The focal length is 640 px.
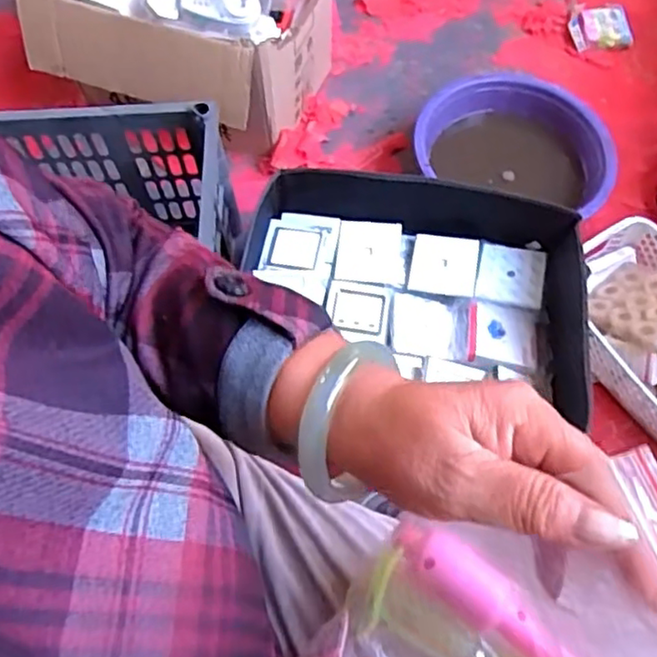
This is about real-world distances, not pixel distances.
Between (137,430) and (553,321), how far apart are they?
70.4 centimetres

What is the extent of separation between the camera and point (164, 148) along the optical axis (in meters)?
0.840

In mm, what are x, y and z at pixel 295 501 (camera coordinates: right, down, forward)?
(-22, 112, 440)

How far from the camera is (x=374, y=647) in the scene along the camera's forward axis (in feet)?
1.229

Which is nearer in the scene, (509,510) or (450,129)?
(509,510)

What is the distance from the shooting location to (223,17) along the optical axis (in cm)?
83.3

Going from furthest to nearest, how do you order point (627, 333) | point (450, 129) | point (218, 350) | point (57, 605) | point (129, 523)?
1. point (450, 129)
2. point (627, 333)
3. point (218, 350)
4. point (129, 523)
5. point (57, 605)

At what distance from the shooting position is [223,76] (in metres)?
0.868

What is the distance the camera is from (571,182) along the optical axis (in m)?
0.966

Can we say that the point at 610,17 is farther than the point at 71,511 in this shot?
Yes

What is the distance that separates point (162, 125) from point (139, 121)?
30 mm

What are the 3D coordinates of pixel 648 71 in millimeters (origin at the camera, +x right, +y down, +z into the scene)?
(579, -469, 1135)

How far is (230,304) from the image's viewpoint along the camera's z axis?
0.317 m

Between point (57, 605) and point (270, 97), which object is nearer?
point (57, 605)

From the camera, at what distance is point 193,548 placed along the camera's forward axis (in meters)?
0.272

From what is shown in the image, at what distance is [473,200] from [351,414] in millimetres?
613

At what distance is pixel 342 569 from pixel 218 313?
0.615ft

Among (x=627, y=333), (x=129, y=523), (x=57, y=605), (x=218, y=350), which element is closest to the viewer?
(x=57, y=605)

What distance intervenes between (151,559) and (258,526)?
0.563ft

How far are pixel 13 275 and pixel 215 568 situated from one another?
145mm

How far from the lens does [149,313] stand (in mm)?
338

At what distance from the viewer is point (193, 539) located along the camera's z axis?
0.271 metres

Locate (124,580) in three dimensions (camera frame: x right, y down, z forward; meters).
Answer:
(-0.075, 0.091, 0.246)
